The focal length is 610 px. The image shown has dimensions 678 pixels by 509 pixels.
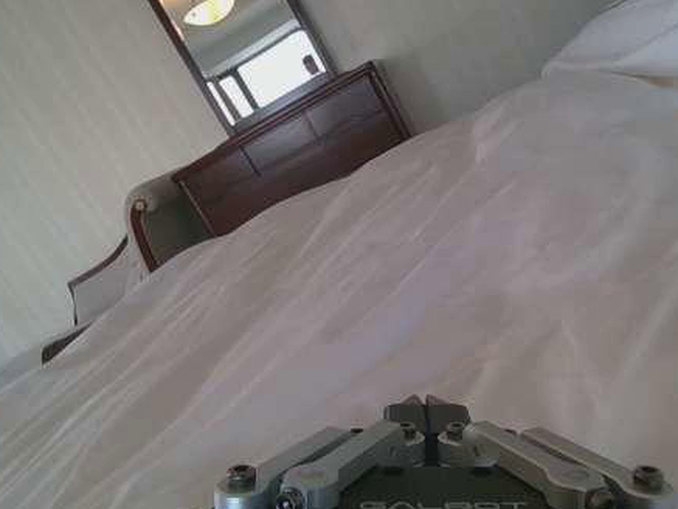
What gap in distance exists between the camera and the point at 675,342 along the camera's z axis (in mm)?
229

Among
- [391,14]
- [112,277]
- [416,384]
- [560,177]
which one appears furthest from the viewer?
[112,277]

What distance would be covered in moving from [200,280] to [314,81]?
2.488m

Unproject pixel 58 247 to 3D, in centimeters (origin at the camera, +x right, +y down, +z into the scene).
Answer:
(-167.8, -3.8, 380.6)

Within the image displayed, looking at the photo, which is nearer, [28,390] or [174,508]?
[174,508]

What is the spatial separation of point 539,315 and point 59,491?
0.381 meters

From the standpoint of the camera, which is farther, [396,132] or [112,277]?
[112,277]

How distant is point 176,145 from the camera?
351.6 centimetres

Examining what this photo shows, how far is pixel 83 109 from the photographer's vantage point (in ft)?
11.591

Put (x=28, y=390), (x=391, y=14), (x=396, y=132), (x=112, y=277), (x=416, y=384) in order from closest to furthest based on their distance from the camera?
(x=416, y=384)
(x=28, y=390)
(x=396, y=132)
(x=391, y=14)
(x=112, y=277)

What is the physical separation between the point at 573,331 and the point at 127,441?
1.184 ft

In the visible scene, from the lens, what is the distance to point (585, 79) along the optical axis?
0.859 meters

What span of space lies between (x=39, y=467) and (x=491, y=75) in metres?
3.047

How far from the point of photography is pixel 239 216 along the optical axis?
3.113 meters

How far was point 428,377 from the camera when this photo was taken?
1.133 ft

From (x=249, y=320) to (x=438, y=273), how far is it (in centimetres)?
24.7

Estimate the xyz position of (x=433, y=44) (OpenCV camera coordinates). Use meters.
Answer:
(0.497, -1.093, 3.163)

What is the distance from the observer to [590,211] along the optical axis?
41.4cm

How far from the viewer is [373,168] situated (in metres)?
1.265

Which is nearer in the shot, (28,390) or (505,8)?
(28,390)

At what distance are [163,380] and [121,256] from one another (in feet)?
10.637

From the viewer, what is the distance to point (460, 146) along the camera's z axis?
96.5cm

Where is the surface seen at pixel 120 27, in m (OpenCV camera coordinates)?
(-1.151, -1.205, 3.365)
